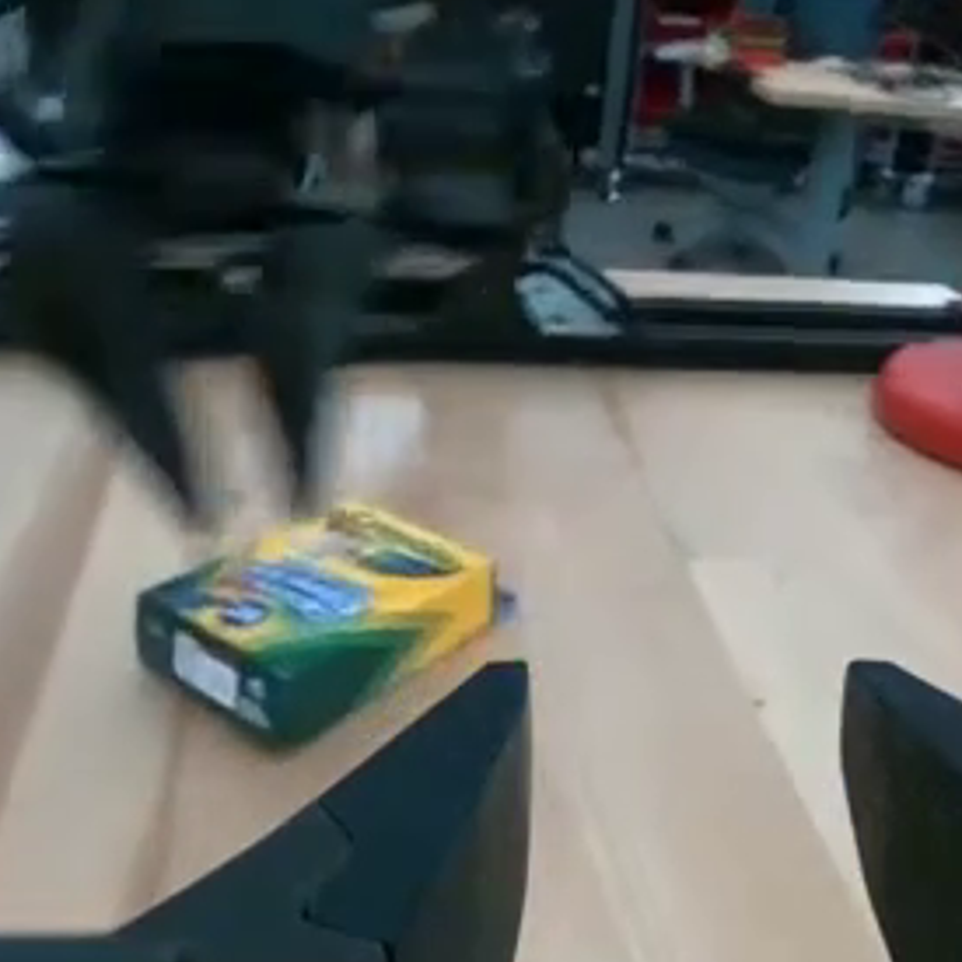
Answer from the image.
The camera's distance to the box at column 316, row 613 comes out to 36 cm.
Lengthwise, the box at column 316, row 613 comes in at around 11 cm.
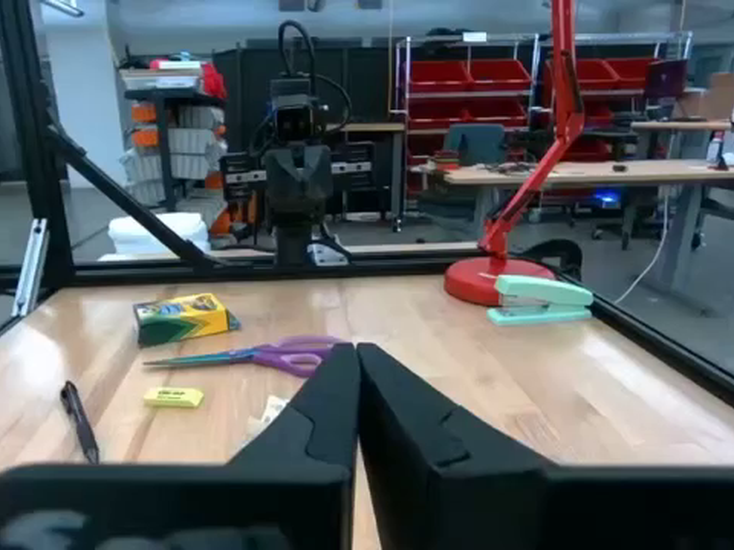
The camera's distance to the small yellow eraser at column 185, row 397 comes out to 44 cm.
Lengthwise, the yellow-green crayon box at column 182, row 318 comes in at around 10 cm.
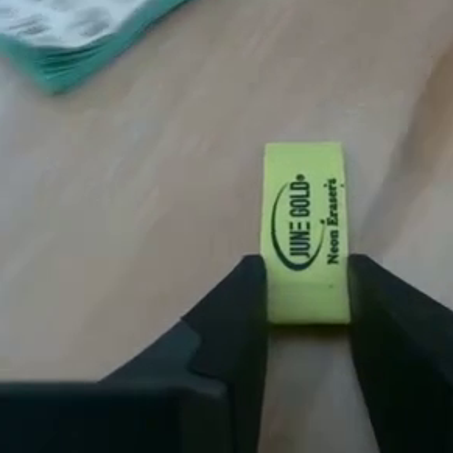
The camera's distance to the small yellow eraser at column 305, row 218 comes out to 12 cm.
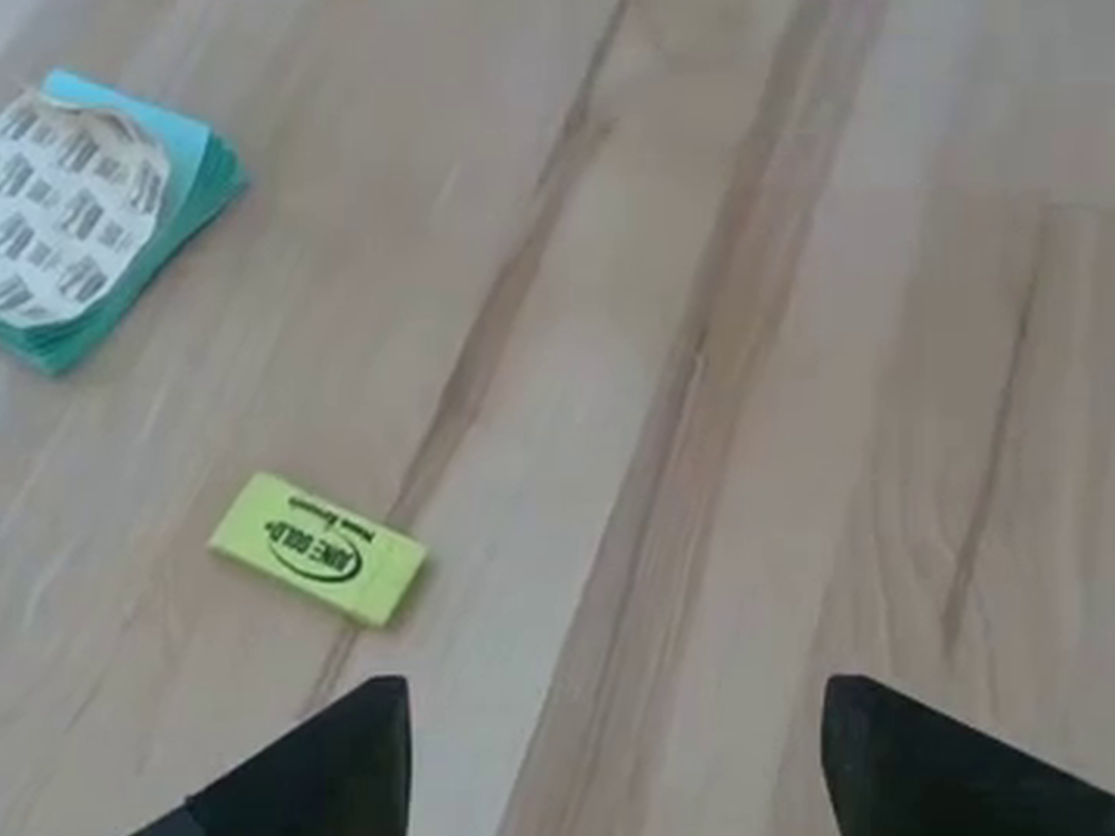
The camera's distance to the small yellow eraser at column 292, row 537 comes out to 22 cm.
